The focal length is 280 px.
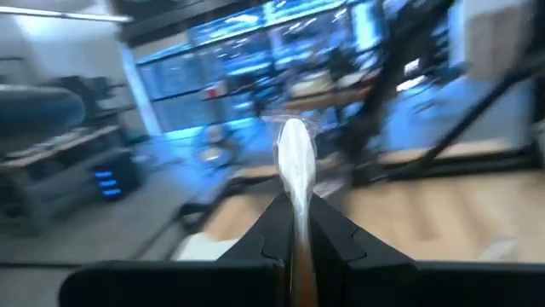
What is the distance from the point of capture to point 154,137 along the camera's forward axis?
15.607 feet

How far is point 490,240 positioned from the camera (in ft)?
1.417

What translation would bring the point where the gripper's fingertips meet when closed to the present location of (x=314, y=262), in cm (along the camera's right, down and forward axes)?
(0.2, 1.3, -2.7)

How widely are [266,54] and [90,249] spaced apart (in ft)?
10.885

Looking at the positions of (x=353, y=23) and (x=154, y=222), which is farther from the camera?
(x=353, y=23)

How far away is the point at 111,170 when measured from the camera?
3488 mm

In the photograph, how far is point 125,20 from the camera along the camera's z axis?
440.0cm

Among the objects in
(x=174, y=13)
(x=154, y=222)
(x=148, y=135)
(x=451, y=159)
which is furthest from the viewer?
(x=148, y=135)

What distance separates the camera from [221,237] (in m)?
0.616

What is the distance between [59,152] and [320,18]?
12.612 ft

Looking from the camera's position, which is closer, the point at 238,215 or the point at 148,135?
the point at 238,215

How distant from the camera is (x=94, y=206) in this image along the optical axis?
3455 mm

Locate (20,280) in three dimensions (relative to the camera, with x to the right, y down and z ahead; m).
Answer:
(-2.087, 1.023, 2.245)

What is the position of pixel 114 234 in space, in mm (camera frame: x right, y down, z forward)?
(-1540, 758, 2636)

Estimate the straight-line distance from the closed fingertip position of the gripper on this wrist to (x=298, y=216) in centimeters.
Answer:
1.9

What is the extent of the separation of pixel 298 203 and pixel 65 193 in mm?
4271

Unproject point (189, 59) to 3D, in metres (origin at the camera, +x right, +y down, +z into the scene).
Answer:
(-1.377, -1.571, 4.459)

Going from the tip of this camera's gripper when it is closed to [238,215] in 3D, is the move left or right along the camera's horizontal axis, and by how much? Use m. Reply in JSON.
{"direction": "left", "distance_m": 0.099}

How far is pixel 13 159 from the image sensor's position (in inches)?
118.74

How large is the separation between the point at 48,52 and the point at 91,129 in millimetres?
1240

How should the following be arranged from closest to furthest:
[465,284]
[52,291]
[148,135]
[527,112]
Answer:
[465,284] < [527,112] < [52,291] < [148,135]

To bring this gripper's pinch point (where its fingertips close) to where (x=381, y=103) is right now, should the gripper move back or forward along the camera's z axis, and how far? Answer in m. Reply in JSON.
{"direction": "forward", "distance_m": 0.449}

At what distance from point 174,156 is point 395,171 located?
4.204 metres

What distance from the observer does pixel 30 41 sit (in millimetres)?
3706

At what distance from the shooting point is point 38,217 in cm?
313.3

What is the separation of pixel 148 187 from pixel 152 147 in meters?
1.149

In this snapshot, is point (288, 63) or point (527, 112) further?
point (288, 63)
